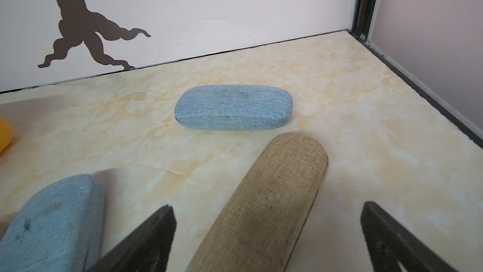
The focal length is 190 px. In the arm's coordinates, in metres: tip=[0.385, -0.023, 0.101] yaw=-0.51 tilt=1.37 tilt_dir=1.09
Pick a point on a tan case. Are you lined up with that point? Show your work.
Tan case: at (283, 172)
Going straight down, the gripper lands at: (282, 265)
Error right in the picture ≈ 0.004 m
Error up in the picture ≈ 0.064 m
Picture right, in the arm's axes = (cos(yaw), sin(yaw)) = (cos(-0.51), sin(-0.51)) = (0.873, -0.488)
Picture up, in the arm's axes = (-sin(yaw), cos(yaw)) = (0.488, 0.873)
Move = error right × picture right + error up × picture up = 0.004 × (0.873, -0.488) + 0.064 × (0.488, 0.873) = (0.035, 0.054) m
New position = tip + move = (0.385, -0.023) + (0.035, 0.054) = (0.420, 0.031) m
Distance to move = √(0.035² + 0.054²) = 0.064 m
Lined up (within 0.02 m)? 0.064 ≥ 0.02, so no
